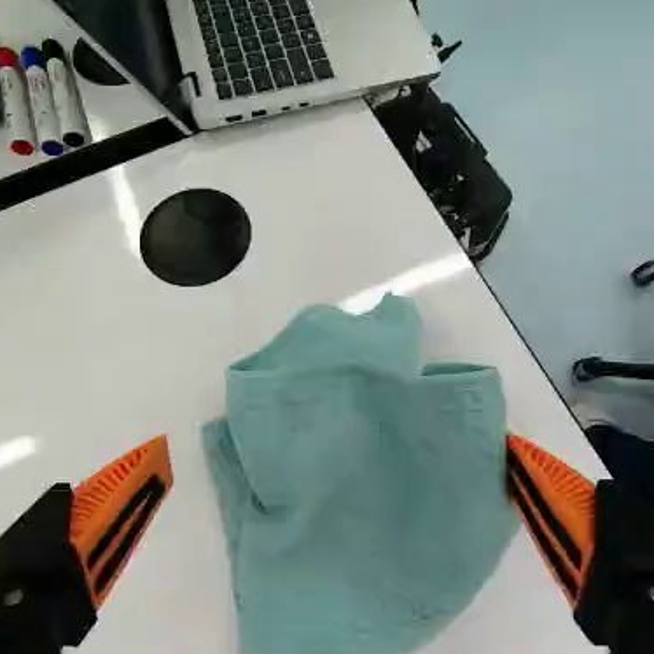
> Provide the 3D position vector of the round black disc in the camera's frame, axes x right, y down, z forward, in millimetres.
(-109, -94, 338)
